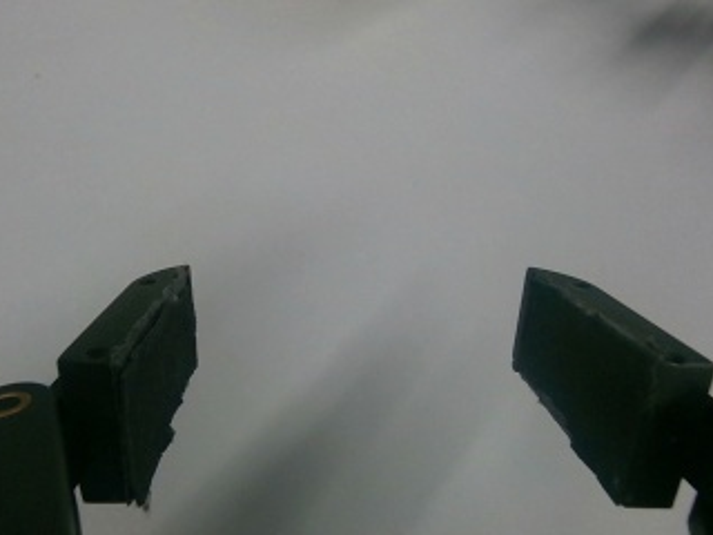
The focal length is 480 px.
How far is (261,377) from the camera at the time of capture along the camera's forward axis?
0.487 feet

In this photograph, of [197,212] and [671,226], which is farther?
[671,226]

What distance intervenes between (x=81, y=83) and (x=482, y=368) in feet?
0.663

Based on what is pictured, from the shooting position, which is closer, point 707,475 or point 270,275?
point 707,475

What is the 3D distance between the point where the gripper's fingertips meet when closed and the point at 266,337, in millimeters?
55

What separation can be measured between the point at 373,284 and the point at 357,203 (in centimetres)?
3.8

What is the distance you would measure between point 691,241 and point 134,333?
9.56 inches

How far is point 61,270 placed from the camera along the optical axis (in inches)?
5.98

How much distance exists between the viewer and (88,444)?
0.066m

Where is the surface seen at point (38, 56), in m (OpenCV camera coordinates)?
(-0.143, -0.095, 0.203)

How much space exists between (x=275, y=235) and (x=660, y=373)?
133mm

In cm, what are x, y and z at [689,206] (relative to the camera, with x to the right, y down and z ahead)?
(15.7, -2.9, 24.2)

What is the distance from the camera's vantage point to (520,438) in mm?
158

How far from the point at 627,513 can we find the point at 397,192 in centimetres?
13.4

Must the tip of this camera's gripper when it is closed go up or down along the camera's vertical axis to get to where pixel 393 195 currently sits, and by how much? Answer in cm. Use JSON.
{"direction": "up", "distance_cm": 3.7}

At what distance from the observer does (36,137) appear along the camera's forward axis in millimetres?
179

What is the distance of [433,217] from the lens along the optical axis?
0.661 ft

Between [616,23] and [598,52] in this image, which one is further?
[616,23]

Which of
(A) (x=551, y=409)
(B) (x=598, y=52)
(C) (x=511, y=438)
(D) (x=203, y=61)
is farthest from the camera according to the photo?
(B) (x=598, y=52)

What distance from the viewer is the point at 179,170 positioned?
186 mm

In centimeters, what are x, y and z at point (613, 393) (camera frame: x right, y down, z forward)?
(4.0, 2.0, 7.8)

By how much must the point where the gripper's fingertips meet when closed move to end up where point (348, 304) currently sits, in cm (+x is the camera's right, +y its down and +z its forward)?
(-0.3, 0.6, 5.7)

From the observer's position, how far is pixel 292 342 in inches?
6.19

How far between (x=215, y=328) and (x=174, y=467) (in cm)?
4.3

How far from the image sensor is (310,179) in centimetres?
19.8

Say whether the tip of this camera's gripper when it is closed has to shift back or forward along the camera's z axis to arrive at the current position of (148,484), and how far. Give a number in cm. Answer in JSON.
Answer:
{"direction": "back", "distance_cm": 4.0}

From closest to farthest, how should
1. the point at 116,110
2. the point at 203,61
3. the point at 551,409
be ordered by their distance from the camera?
the point at 551,409 < the point at 116,110 < the point at 203,61
